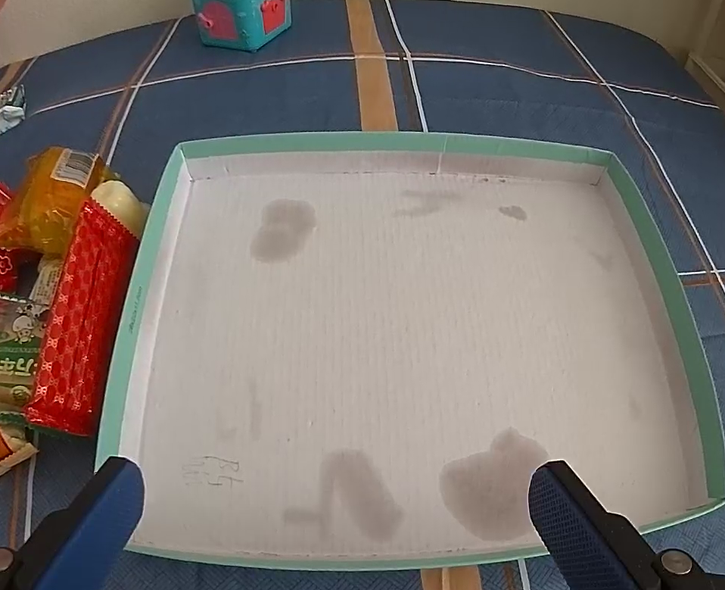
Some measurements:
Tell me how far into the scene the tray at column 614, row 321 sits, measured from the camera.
Approximately 24.1 centimetres.
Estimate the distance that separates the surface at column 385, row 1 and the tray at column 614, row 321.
My estimate is 42.8 centimetres.
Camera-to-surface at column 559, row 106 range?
Maybe 35.3 centimetres.
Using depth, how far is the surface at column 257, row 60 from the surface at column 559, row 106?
26.7 centimetres
